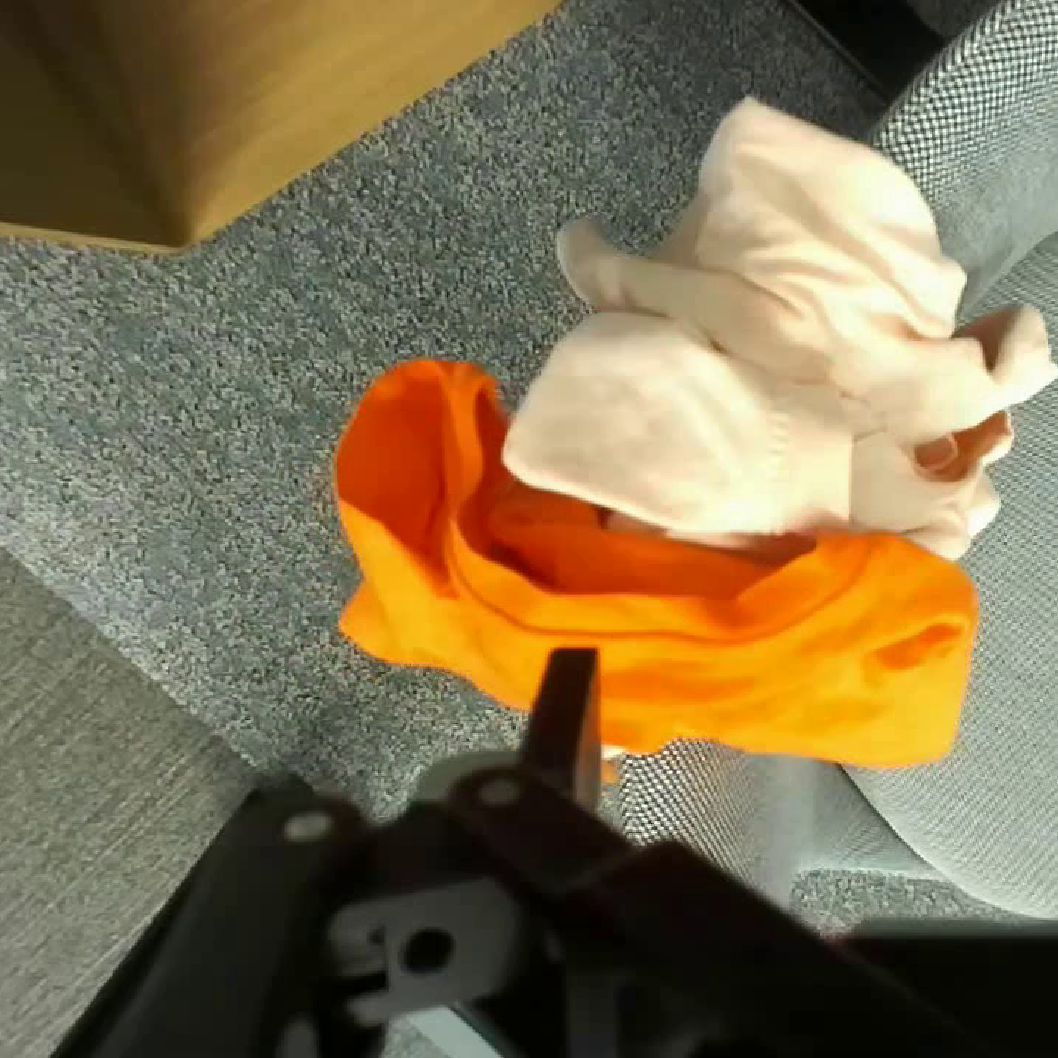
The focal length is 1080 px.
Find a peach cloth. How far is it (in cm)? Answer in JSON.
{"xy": [732, 406], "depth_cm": 24.5}
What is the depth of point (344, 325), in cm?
105.5
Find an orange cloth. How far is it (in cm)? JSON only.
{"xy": [797, 656], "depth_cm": 26.2}
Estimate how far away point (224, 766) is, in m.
1.16
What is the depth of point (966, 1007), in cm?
8.6
